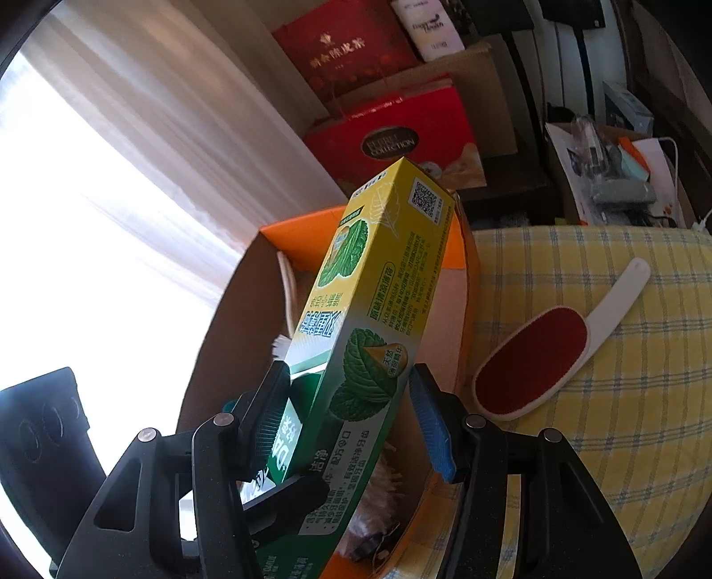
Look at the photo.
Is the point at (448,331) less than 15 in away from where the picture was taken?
Yes.

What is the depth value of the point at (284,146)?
About 15.3 in.

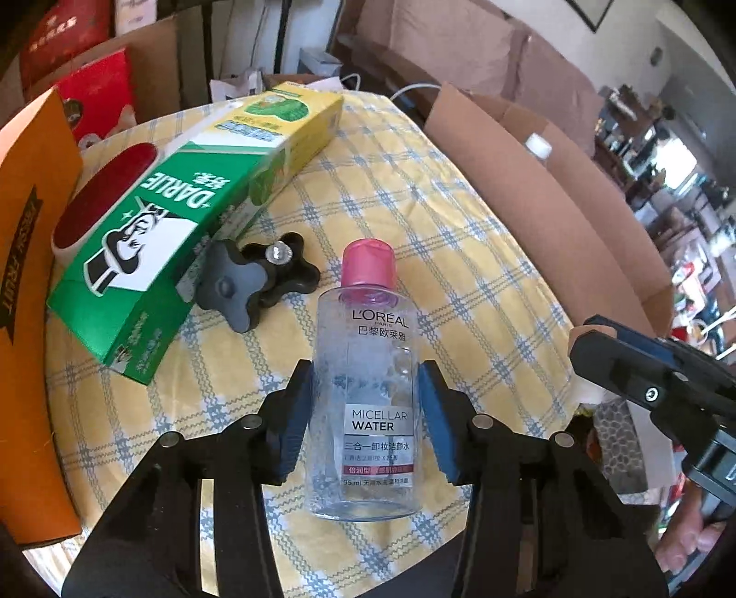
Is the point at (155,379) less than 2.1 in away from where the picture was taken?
No.

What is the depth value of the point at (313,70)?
About 25.8 in.

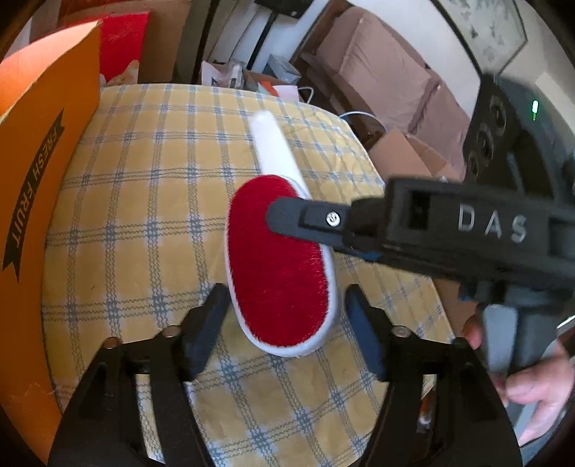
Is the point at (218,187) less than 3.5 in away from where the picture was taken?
No.

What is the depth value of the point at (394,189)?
About 2.5 in.

